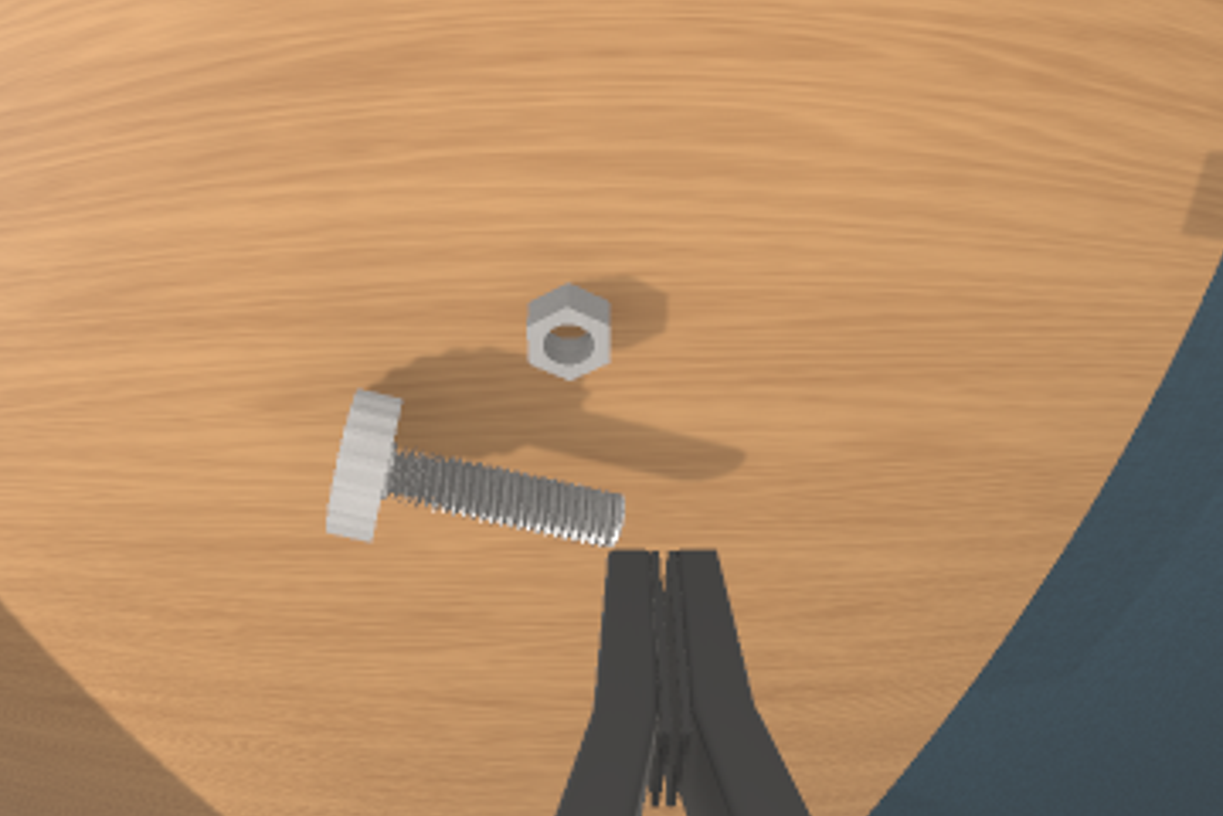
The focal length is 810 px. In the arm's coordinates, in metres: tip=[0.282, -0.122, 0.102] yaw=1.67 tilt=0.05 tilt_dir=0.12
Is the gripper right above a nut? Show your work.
Nut: pixel (558, 348)
Spot straight below the gripper: (629, 225)
Error right in the image ~ -0.016 m
Error up in the image ~ -0.033 m
Image right, in the arm's axes = (cos(yaw), sin(yaw)) = (cos(1.67), sin(1.67)) = (-0.099, 0.995)
Image up, in the arm's axes = (-sin(yaw), cos(yaw)) = (-0.995, -0.099)
Move = error right * image right + error up * image up = -0.016 * (-0.099, 0.995) + (-0.033) * (-0.995, -0.099) = (0.034, -0.013) m
Goal = tip + move = (0.282, -0.122) + (0.034, -0.013) = (0.316, -0.135) m
Distance to move = sqrt(0.034**2 + (-0.013)**2) = 0.036 m
Lined up (within 0.02 m)? 0.036 >= 0.02, so no
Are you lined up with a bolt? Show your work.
Bolt: pixel (453, 484)
Spot straight below the gripper: (629, 225)
Error right in the image ~ -0.044 m
Error up in the image ~ -0.061 m
Image right, in the arm's axes = (cos(yaw), sin(yaw)) = (cos(1.67), sin(1.67)) = (-0.099, 0.995)
Image up, in the arm's axes = (-sin(yaw), cos(yaw)) = (-0.995, -0.099)
Move = error right * image right + error up * image up = -0.044 * (-0.099, 0.995) + (-0.061) * (-0.995, -0.099) = (0.065, -0.038) m
Goal = tip + move = (0.282, -0.122) + (0.065, -0.038) = (0.347, -0.160) m
Distance to move = sqrt(0.065**2 + (-0.038)**2) = 0.075 m
Lined up (within 0.02 m)? 0.075 >= 0.02, so no
